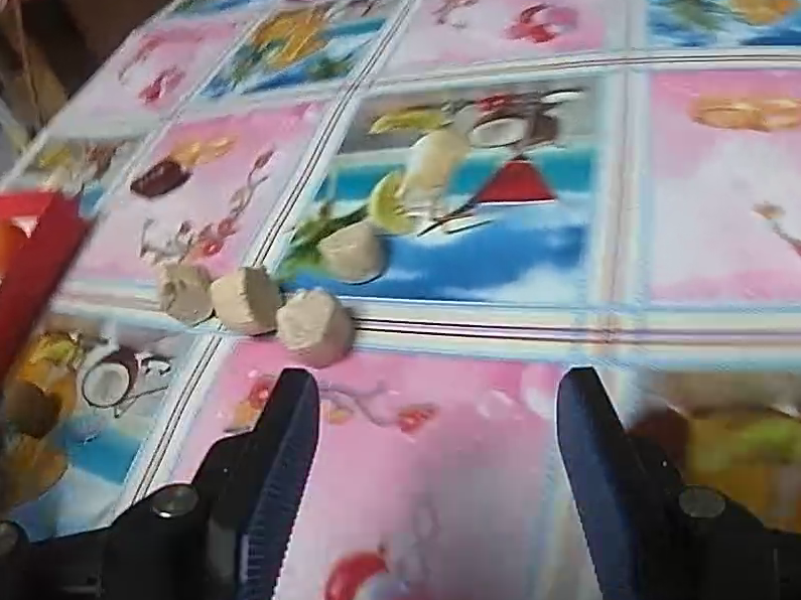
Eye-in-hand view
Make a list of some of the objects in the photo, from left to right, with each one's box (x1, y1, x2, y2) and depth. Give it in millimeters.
- beige cork piece: [158, 263, 214, 326], 233 mm
- beige cork piece: [211, 268, 281, 335], 213 mm
- beige cork piece: [277, 290, 355, 367], 200 mm
- beige cork piece: [317, 219, 387, 283], 225 mm

